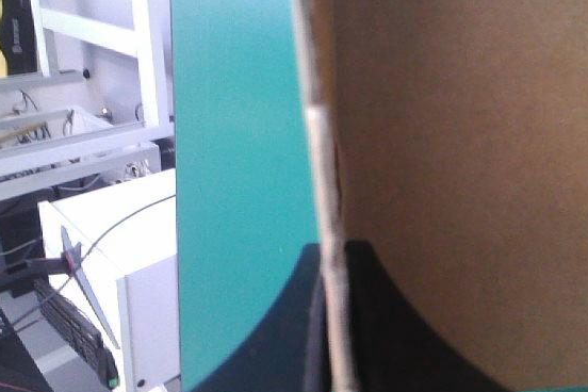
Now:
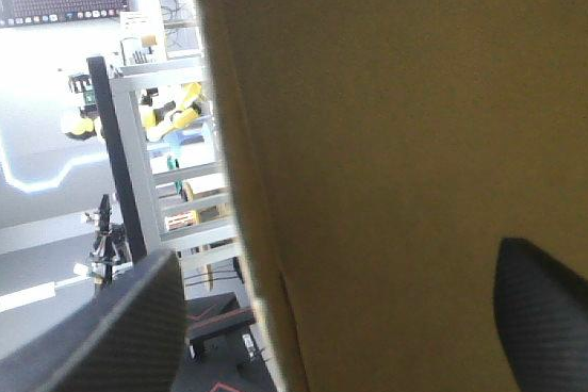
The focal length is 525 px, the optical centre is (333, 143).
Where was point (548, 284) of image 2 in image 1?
on the gripper
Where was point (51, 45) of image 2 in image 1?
out of view
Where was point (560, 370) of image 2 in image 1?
on the gripper
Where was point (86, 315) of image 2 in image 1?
on the gripper
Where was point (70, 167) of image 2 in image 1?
out of view
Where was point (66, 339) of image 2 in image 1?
on the gripper
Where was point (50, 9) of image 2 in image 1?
out of view
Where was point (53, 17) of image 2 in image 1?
out of view
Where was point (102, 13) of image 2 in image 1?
out of view
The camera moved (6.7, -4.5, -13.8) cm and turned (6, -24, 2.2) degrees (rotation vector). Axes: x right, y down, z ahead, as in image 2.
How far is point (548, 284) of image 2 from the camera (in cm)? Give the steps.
Match in image 1: it moves with the camera, so can't triangulate
Depth ≈ 9.4 cm
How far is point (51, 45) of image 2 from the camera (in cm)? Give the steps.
Match in image 1: out of view, so can't triangulate
Depth ≈ 411.5 cm
